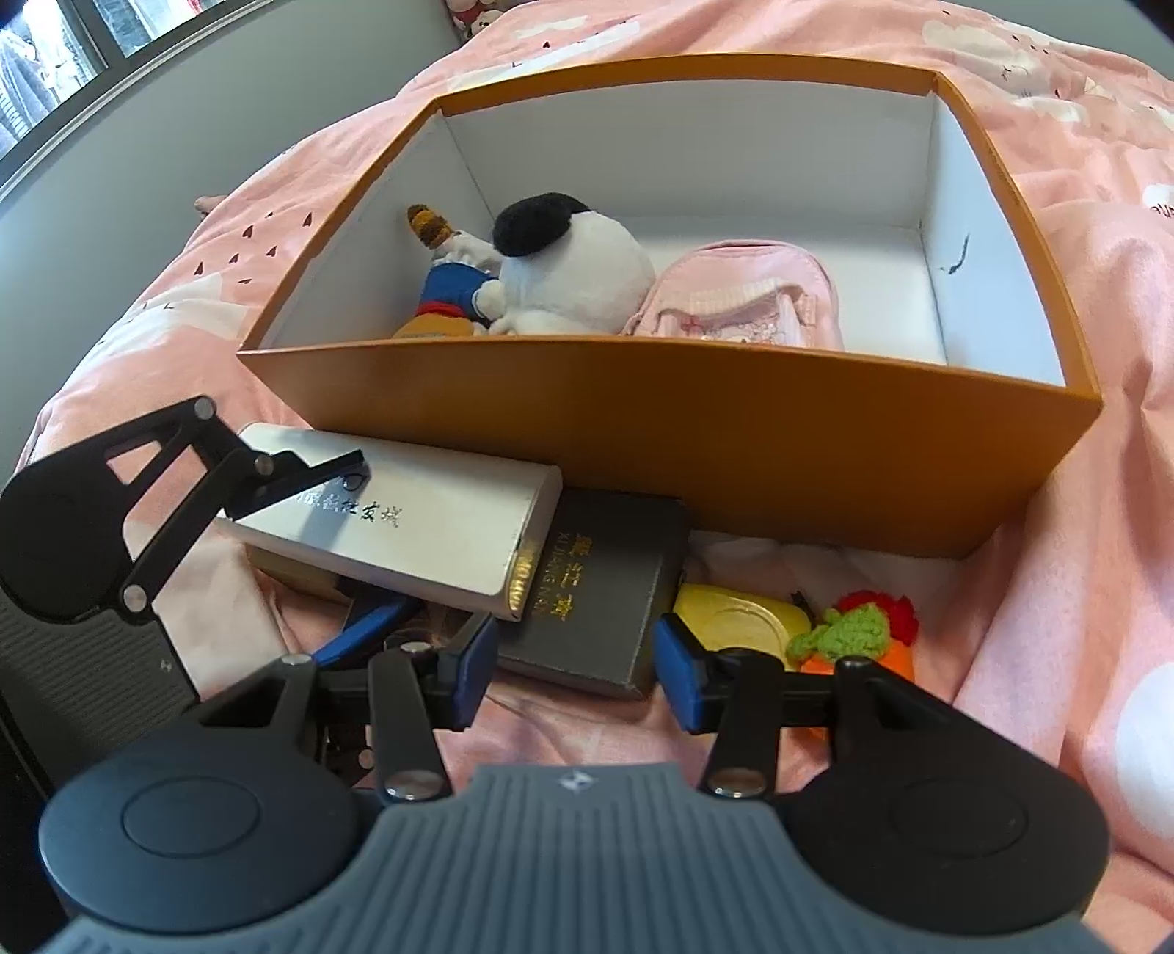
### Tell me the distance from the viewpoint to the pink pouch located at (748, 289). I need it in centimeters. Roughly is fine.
19 centimeters

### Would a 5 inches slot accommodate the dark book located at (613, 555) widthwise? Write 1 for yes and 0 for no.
1

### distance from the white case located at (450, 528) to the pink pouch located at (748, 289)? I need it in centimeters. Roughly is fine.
14 centimeters

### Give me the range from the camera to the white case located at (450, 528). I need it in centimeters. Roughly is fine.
18 centimeters

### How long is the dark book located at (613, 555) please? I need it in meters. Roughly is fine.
0.07 meters

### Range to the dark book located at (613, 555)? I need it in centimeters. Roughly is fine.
19 centimeters

